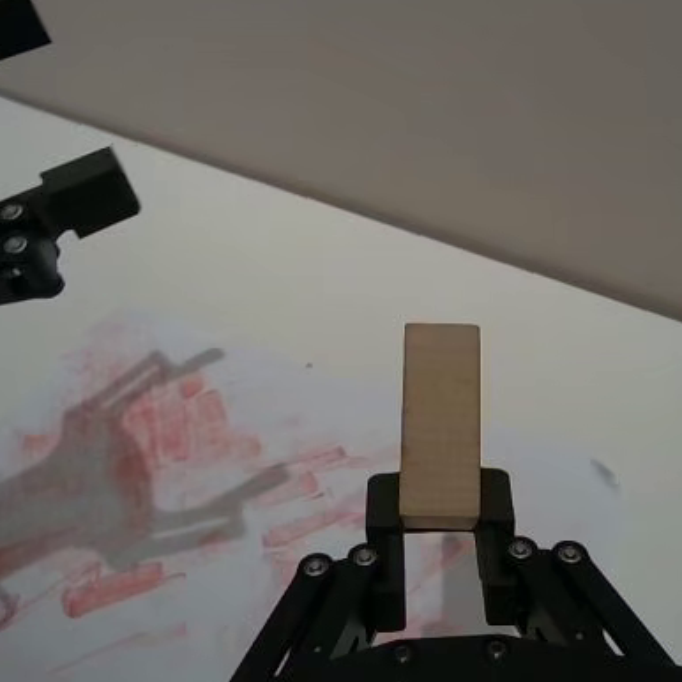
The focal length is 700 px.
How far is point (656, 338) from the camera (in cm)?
35.9
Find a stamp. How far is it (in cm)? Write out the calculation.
Position in the image: (442, 419)
Edge pixels: (440, 324), (440, 529)
Size in the image = 529 − 324 = 205 px
True size ≈ 4.8 cm
Distance = focal length × true size ÷ size in the image = 700 × 4.8 ÷ 205 = 16.4 cm
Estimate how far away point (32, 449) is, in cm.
32.8
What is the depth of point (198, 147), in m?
0.482
